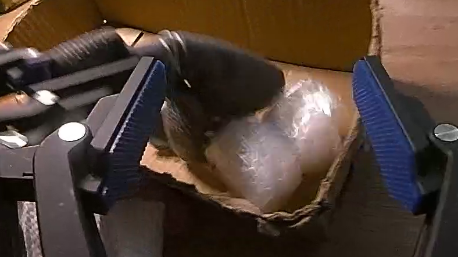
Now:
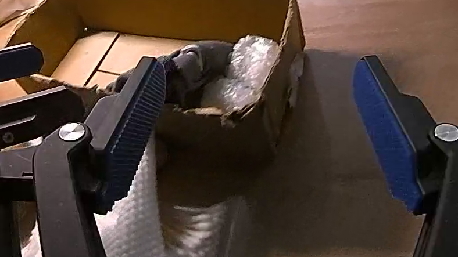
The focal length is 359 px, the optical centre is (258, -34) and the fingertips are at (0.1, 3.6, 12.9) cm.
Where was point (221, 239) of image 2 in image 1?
out of view
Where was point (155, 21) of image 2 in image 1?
[188, 21]
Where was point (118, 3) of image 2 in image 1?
out of view
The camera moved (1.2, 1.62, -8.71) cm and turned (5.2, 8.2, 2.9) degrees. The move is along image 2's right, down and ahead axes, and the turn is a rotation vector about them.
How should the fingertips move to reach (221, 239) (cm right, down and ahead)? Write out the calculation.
Same point in image 1: out of view, so can't triangulate
Depth ~ 15.5 cm
Right of the camera ~ -2.0 cm
Down from the camera ~ 15.1 cm
From the fingertips = (right, down, depth) - fingertips = (-2.0, 15.1, 15.5) - (0.1, 3.6, 12.9) = (-2.1, 11.5, 2.6) cm
Would the fingertips close on that exact spot? no
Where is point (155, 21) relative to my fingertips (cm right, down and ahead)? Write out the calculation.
Same point in image 1: (188, 21)
Lens distortion: small
With the camera's turn undone = (188, 21) rotated by (-5.2, -8.2, -2.9) degrees = (135, 63)
Shift in y = 63 - 21 = 42 px
Pixels from centre = 63 - (-34) = 97 px
Depth = (focal length * move down - pixels from centre * move ahead) / shift = (359 * 1.62 - 97 * (-8.71)) / 42 = (581.58 - (-844.87)) / 42 = 1426.45 / 42 = 34.0 cm
Right of the camera ~ -10.1 cm
Down from the camera ~ 5.4 cm
From the fingertips = (right, down, depth) - fingertips = (-10.1, 5.4, 34.0) - (0.1, 3.6, 12.9) = (-10.2, 1.8, 21.1) cm
Would the fingertips close on that exact spot? no
